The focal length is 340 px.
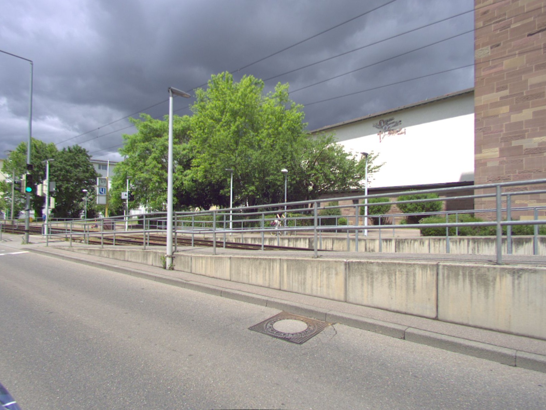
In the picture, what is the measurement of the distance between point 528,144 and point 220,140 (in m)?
18.6

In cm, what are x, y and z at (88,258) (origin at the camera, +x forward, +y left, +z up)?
(1018, 569, -160)

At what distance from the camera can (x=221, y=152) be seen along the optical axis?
2399 centimetres

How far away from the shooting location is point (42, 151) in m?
50.4

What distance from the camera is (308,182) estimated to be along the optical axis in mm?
25267

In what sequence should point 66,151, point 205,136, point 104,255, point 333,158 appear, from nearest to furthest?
point 104,255
point 333,158
point 205,136
point 66,151

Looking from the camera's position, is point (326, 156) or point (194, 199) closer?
point (326, 156)

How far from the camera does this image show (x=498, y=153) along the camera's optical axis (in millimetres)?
18483

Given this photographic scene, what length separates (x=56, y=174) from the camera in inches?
1903

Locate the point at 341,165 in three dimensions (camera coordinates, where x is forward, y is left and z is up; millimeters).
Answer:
(22440, -4379, 2467)

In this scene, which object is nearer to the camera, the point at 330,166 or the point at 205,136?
the point at 330,166

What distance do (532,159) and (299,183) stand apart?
42.0 ft

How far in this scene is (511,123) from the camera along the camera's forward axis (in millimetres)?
18066

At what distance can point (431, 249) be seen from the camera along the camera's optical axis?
12.7 m

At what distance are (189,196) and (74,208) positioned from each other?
27720 mm

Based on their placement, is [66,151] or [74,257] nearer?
[74,257]

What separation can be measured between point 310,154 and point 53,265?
55.0ft

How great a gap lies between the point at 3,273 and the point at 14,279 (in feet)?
4.00

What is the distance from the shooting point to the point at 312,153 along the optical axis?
2289 centimetres

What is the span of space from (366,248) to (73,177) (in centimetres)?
4739

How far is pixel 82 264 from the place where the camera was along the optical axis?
29.5 feet

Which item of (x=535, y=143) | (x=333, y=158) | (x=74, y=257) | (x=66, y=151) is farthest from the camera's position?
(x=66, y=151)

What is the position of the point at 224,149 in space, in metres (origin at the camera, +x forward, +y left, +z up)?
(23.28, 3.36, 3.75)
